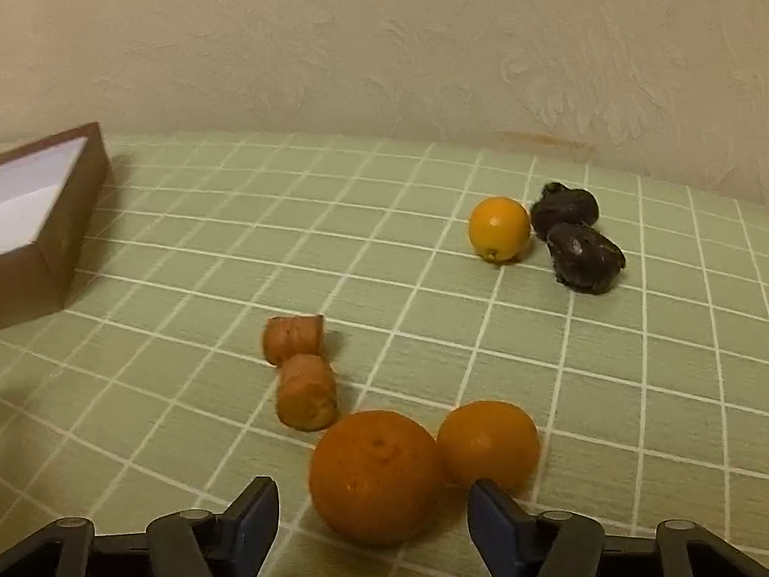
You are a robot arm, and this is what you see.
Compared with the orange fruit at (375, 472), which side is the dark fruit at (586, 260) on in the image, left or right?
right

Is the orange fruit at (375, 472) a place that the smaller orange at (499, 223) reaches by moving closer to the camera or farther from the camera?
closer

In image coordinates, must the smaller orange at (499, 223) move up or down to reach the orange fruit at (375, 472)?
down

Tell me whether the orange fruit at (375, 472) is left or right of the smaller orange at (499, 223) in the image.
left

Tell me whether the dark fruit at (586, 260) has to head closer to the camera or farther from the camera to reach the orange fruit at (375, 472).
closer

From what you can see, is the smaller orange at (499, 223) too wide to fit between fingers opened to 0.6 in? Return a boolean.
true

